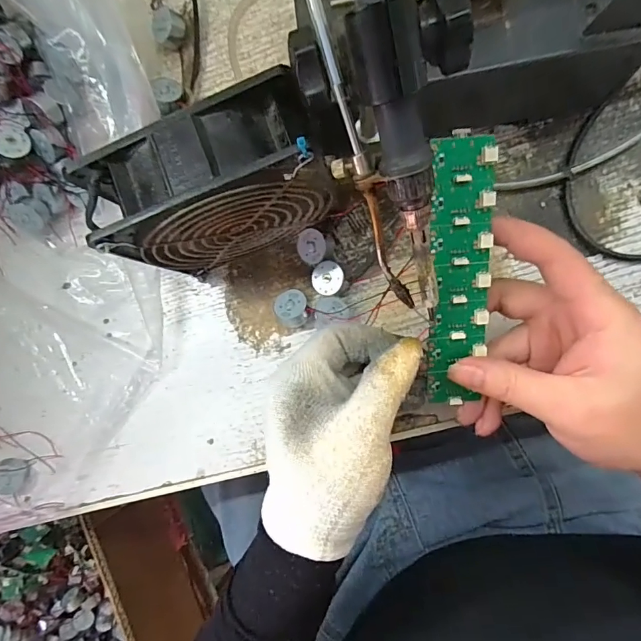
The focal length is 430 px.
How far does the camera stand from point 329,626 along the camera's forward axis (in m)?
0.363

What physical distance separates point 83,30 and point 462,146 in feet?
0.824

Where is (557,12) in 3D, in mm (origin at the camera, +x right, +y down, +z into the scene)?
(121, -157, 226)

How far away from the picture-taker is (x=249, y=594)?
9.23 inches

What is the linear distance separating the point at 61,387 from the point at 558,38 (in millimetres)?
393

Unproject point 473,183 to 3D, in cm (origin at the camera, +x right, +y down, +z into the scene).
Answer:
(7.4, -6.6, 21.3)

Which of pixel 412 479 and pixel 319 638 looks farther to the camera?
pixel 412 479

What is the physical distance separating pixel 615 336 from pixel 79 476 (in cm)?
36.8

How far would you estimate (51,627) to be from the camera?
501 millimetres

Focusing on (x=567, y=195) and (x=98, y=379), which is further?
(x=98, y=379)

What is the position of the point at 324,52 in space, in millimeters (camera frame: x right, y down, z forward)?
(2, -104, 172)

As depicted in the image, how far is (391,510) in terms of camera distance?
1.295ft

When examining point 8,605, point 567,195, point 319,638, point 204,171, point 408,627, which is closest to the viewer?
point 204,171

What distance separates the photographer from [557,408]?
20.3 cm

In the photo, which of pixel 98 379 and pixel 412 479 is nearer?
pixel 98 379

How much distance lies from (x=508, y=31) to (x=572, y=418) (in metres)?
0.200

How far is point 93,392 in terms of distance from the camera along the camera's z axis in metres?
0.332

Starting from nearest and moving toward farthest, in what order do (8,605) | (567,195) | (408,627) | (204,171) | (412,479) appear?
(204,171)
(567,195)
(408,627)
(412,479)
(8,605)

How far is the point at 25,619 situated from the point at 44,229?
46.4 cm

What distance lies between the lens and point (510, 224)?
0.709 feet

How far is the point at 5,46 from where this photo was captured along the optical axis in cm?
31.2

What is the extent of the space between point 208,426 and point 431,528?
8.43 inches

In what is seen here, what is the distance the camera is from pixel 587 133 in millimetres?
288
